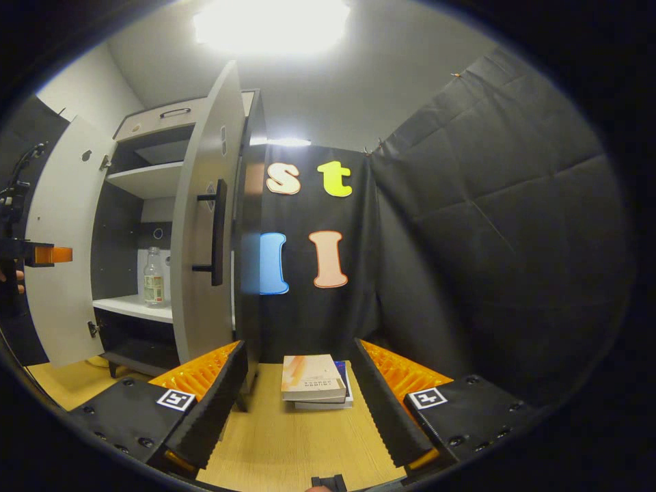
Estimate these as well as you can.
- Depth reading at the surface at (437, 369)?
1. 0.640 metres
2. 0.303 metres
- 1. 0.640 metres
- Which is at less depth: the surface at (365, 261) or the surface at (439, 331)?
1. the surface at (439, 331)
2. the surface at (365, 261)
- 1. the surface at (439, 331)
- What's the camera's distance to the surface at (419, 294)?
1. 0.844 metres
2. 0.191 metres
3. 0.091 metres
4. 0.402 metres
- 1. 0.844 metres
